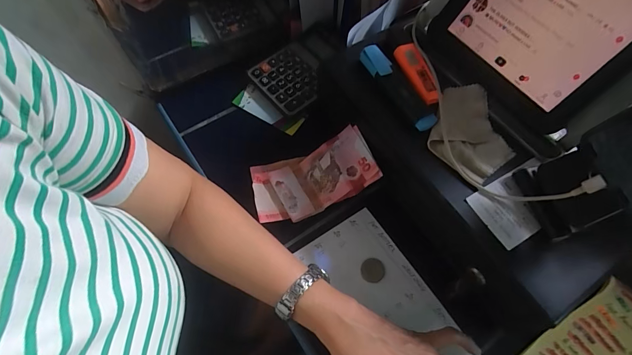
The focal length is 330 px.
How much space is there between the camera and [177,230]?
1.108ft

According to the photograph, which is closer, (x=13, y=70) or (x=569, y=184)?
(x=13, y=70)

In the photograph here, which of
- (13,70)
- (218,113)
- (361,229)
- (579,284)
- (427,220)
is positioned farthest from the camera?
(218,113)

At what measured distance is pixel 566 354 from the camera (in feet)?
1.06

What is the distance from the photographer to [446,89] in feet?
1.15

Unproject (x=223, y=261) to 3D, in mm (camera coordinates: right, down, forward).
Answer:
(-87, 80, 313)

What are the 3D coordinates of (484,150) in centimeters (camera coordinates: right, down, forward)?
(16.5, -2.7, 32.4)

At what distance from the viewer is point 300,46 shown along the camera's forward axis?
47.8 cm

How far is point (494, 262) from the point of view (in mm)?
302

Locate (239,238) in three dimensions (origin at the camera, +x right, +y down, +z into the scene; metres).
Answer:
(-0.074, 0.058, 0.318)

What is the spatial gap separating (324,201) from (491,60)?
0.753ft

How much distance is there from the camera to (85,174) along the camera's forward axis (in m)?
0.24

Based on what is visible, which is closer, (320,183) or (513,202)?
(513,202)

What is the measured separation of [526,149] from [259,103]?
1.050 ft

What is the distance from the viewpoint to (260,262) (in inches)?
12.22

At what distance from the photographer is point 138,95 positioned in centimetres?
44.4

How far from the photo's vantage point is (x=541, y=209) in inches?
11.43

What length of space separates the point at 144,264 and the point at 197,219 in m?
0.08

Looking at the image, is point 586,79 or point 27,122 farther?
point 586,79

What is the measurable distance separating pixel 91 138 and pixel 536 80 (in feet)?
1.27

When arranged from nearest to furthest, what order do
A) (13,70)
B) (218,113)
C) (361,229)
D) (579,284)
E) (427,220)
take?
(13,70)
(579,284)
(427,220)
(361,229)
(218,113)

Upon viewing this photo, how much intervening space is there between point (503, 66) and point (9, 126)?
396mm

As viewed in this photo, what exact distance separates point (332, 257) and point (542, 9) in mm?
317
